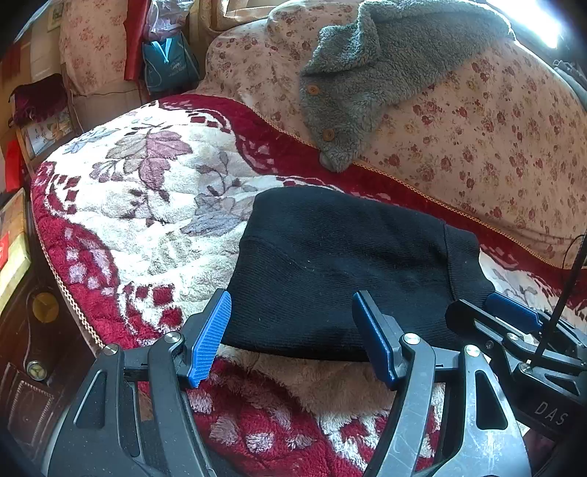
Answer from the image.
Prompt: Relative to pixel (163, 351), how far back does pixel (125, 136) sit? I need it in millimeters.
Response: 237 mm.

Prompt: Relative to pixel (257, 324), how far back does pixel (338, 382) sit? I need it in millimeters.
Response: 24 mm.

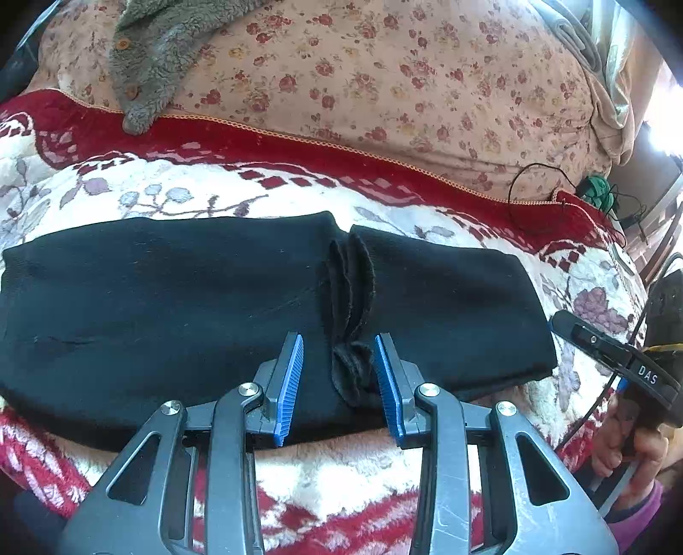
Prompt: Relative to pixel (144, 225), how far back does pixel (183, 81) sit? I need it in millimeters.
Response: 116 mm.

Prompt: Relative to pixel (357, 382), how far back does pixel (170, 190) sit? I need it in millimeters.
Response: 75 mm.

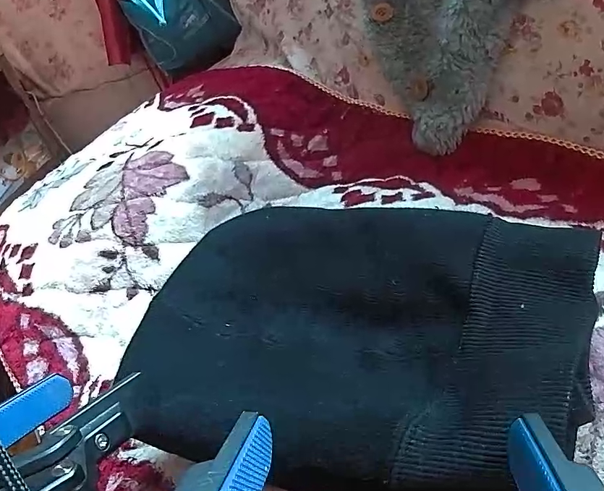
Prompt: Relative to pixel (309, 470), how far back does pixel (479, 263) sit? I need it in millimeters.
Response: 32 mm.

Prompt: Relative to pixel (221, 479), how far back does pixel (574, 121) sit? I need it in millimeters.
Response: 264 mm.

